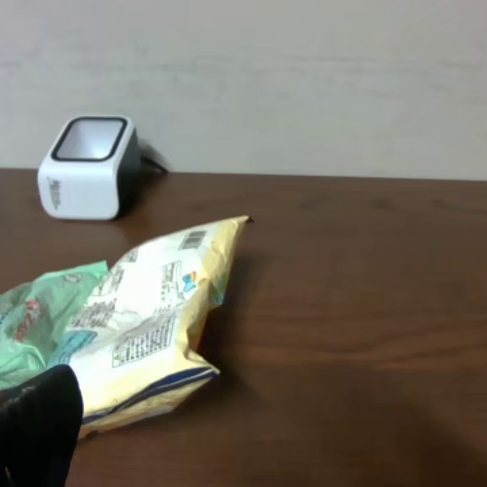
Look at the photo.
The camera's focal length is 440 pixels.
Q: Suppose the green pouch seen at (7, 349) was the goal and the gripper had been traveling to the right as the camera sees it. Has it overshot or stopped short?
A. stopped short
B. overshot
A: B.
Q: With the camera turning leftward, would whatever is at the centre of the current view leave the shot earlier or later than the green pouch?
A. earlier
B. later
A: A.
